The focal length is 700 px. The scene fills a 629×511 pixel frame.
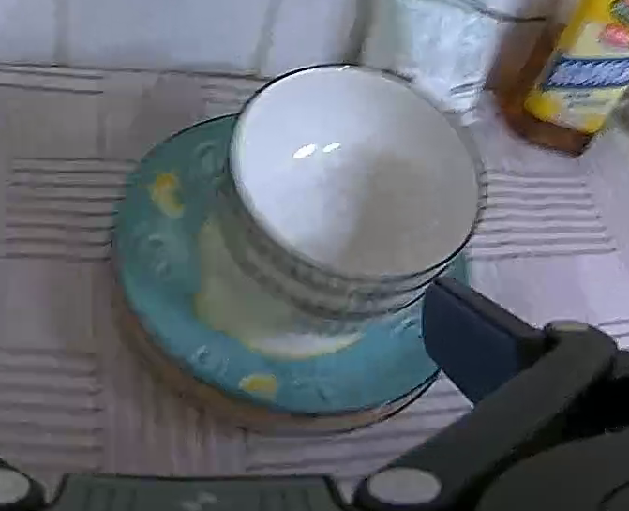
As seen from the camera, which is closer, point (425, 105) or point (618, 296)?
point (425, 105)

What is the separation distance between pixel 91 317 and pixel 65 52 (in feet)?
0.69

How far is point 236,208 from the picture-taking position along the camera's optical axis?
29.7cm

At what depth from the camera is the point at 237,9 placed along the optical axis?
1.539 feet

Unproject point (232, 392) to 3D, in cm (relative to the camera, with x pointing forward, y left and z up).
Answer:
(31.5, 3.5, -6.3)

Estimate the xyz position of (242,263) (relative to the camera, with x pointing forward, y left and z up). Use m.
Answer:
(0.316, 0.032, -0.004)

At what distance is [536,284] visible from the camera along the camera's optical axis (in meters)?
0.47

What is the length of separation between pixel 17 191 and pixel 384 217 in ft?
0.72

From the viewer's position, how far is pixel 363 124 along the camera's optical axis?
1.132 feet

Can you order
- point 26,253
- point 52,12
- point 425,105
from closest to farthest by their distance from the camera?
point 425,105
point 26,253
point 52,12

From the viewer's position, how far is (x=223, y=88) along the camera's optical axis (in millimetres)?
496

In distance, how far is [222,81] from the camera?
19.66 inches

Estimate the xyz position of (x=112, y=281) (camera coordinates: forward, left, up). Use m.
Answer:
(0.382, 0.112, -0.016)

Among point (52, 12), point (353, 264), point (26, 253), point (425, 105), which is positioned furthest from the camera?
point (52, 12)

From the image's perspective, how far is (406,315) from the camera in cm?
39.0

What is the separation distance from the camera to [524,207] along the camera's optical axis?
510mm

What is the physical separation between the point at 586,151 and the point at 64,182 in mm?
417

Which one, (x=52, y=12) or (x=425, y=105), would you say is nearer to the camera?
(x=425, y=105)

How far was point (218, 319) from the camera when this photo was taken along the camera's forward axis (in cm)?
36.3

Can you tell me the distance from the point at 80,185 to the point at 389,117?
0.19 metres

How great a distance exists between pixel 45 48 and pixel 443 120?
0.955 feet

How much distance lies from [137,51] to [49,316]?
219 mm

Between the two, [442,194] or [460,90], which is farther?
[460,90]
